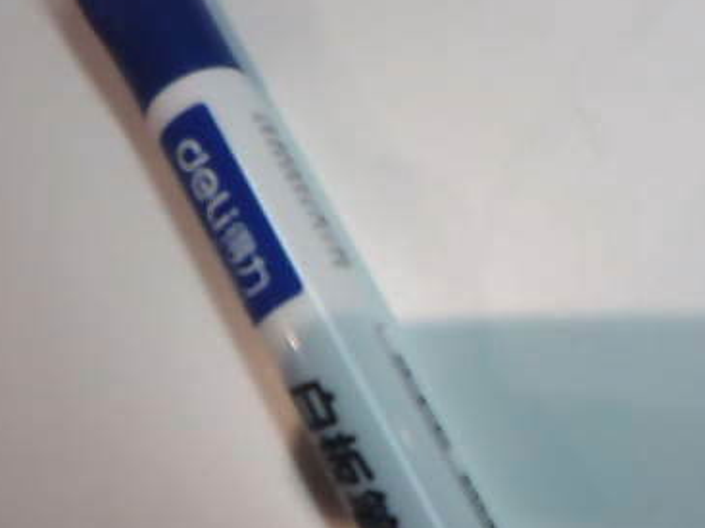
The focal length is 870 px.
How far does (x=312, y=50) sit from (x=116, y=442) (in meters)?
0.061

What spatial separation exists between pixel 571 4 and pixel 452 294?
4.4 centimetres

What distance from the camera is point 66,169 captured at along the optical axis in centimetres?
13.1

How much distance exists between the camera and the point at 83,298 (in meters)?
0.127

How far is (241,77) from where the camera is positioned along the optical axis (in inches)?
4.66

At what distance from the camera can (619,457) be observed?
0.109 m

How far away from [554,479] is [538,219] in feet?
0.113

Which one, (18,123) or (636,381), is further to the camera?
(18,123)

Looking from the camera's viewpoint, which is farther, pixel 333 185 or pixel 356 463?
pixel 333 185

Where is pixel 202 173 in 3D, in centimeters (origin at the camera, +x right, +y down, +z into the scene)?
(-1.9, -1.1, 11.3)

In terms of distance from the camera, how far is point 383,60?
0.125 metres

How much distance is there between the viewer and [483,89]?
0.399ft

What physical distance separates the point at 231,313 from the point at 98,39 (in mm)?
46

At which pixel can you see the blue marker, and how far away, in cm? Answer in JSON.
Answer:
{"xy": [244, 250], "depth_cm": 10.9}

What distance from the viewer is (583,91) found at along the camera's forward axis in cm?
11.9

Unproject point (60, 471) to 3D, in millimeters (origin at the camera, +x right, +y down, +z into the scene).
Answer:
(-40, 28, 122)

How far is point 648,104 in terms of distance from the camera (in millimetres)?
117
